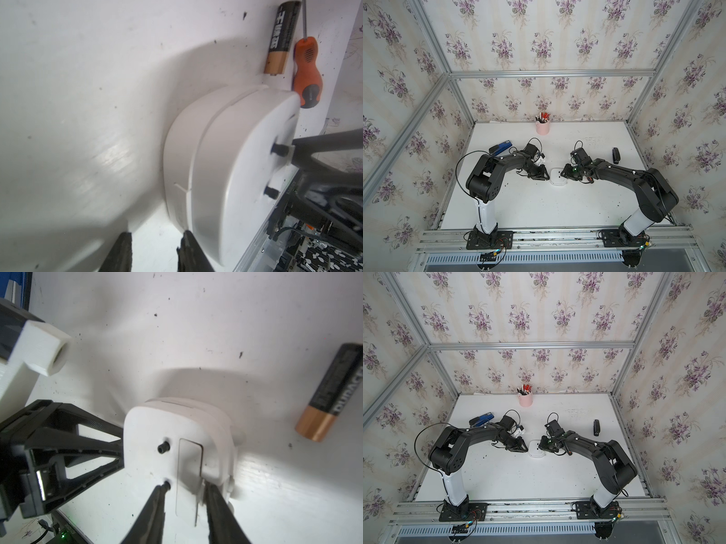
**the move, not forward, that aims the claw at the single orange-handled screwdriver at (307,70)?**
16.4 centimeters right and 6.6 centimeters up

